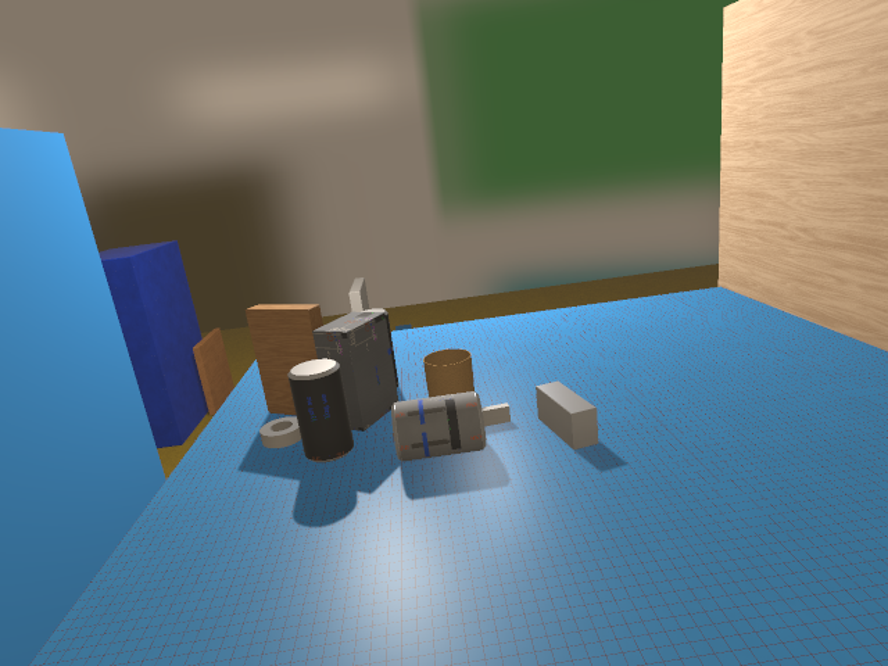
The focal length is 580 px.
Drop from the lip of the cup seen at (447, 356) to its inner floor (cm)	7 centimeters
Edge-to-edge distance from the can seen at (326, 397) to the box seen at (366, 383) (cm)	3 centimeters
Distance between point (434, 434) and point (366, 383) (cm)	17 centimeters
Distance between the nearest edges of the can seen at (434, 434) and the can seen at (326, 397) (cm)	6 centimeters
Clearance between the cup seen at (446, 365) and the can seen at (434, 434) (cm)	7 centimeters
